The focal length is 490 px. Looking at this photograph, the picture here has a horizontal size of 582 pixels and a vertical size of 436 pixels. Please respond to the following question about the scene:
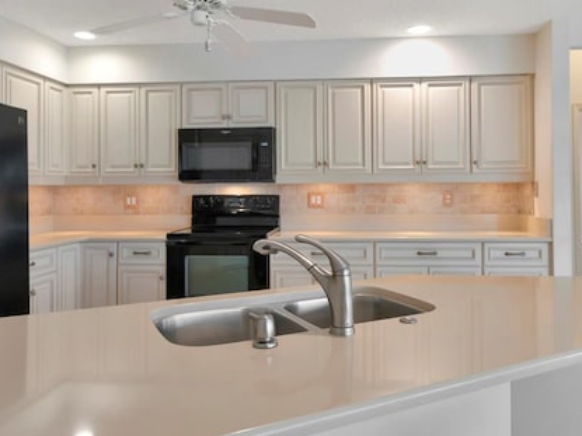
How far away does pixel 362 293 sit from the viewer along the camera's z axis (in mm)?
1689

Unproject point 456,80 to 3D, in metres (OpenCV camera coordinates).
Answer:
(1.27, -1.05, 3.63)

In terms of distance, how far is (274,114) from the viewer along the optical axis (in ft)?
12.6

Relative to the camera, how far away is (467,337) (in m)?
1.11

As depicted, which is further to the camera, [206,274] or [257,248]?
[206,274]

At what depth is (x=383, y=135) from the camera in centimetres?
374

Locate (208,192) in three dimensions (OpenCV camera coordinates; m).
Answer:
(-0.69, -0.22, 4.17)

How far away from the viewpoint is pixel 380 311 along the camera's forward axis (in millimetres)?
1650

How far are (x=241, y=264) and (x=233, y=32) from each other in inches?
64.9

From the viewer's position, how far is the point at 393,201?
159 inches

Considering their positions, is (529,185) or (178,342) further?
(529,185)

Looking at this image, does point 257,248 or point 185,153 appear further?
point 185,153

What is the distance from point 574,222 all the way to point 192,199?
336 centimetres

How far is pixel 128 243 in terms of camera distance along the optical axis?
12.4 feet

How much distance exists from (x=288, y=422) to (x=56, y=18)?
11.2 feet

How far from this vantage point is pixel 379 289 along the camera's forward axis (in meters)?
1.67

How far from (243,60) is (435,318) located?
3044 millimetres

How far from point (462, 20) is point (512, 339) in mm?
2783

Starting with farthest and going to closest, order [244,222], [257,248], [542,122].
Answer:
[244,222] → [542,122] → [257,248]

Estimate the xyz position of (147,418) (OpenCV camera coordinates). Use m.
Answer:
(-0.21, 0.30, 0.76)

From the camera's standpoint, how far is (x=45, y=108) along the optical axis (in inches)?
149

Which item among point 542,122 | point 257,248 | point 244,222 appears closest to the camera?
point 257,248

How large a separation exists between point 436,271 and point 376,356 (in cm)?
259
